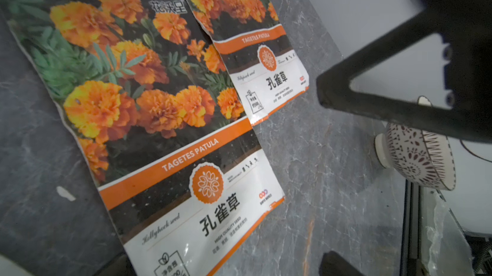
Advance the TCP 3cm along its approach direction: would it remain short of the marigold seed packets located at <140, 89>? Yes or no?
yes

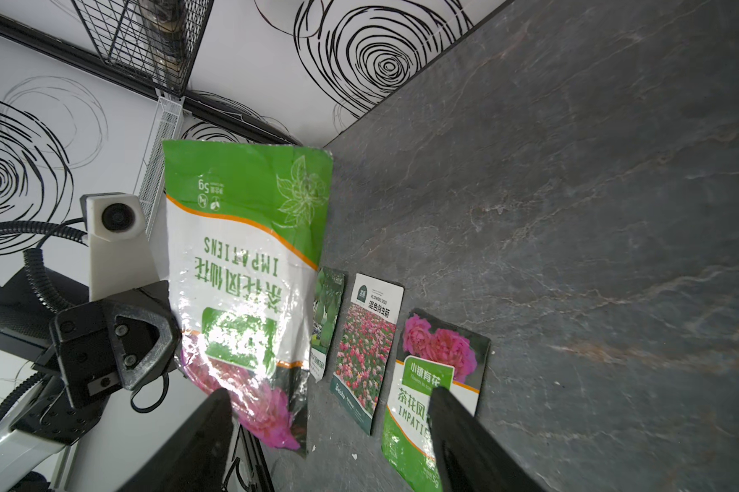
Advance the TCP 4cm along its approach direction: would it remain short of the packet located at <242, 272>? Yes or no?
yes

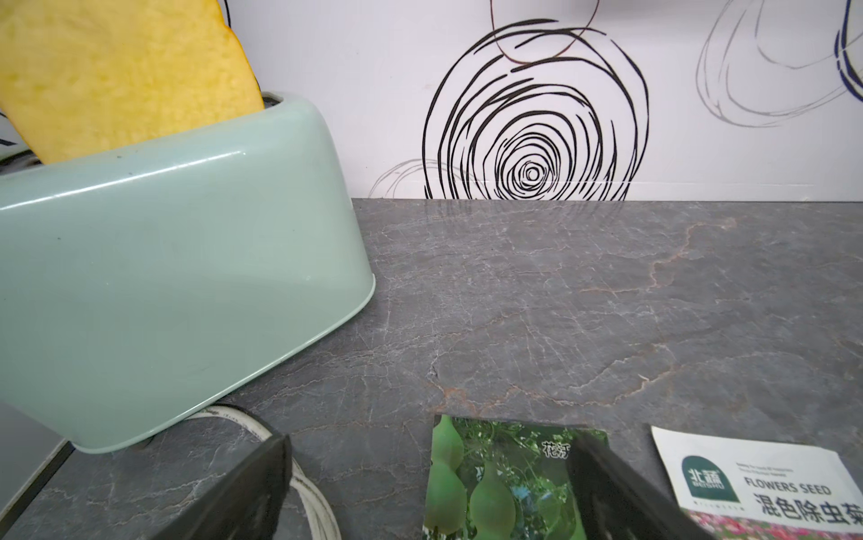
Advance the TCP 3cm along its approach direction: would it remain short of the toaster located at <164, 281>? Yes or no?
yes

